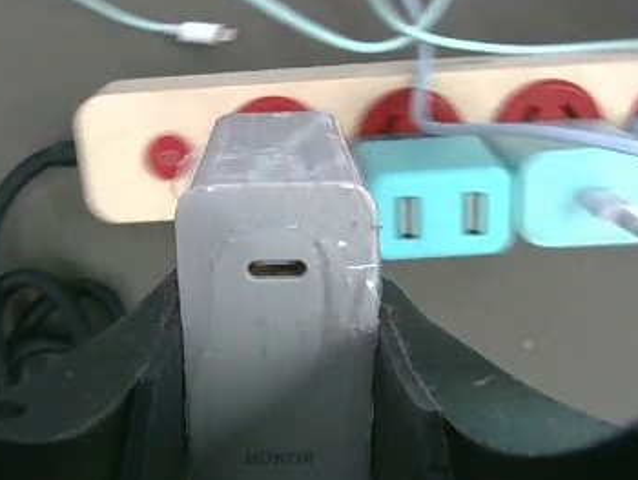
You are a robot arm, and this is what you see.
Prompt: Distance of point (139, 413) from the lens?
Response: 8.3 centimetres

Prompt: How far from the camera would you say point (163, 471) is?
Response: 9.8 centimetres

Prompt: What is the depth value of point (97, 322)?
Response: 26.5 centimetres

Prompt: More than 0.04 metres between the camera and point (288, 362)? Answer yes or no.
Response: yes

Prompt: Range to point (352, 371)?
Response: 10.9 centimetres

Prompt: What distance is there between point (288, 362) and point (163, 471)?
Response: 2.4 centimetres

